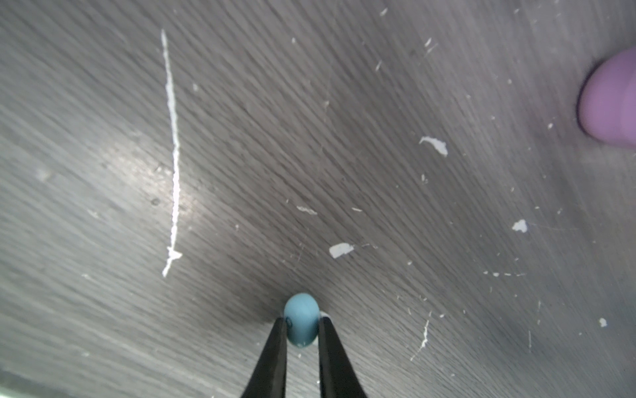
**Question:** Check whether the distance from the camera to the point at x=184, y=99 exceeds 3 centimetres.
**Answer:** yes

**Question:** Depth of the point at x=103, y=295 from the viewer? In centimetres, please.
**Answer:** 8.2 centimetres

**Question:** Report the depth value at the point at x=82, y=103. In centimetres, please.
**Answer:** 6.7 centimetres

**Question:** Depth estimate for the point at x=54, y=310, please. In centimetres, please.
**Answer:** 8.0 centimetres

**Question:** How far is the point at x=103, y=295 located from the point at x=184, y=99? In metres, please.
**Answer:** 0.073 metres

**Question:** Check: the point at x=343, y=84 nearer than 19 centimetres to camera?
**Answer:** yes

